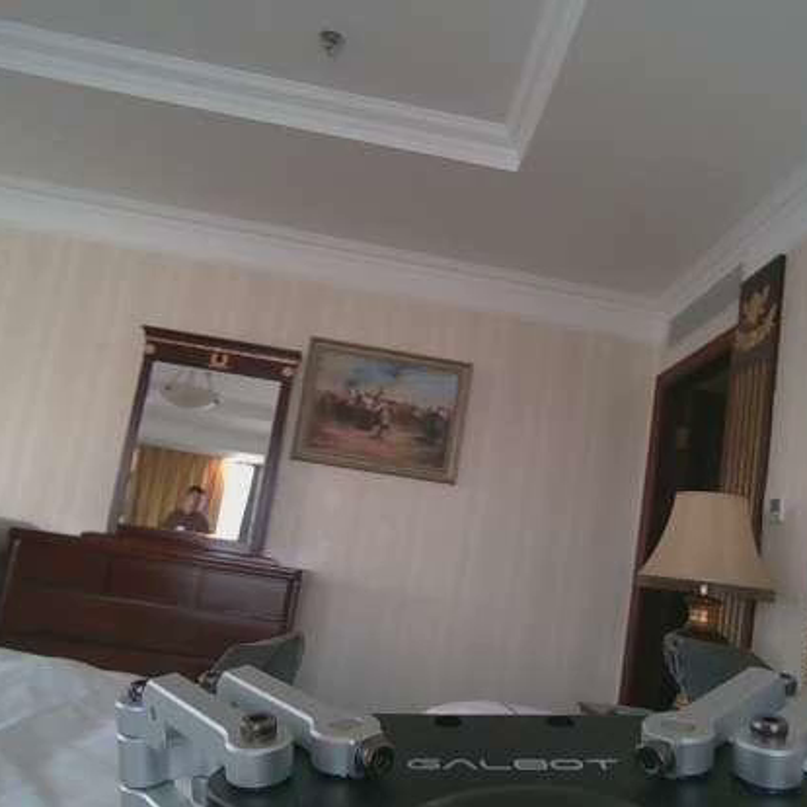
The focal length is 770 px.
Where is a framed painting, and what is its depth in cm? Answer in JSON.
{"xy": [383, 410], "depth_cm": 377.1}
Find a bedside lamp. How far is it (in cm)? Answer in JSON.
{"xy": [702, 556], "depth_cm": 240.5}
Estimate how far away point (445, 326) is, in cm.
387.4
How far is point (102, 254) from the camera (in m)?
3.71
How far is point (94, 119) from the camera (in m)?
3.01
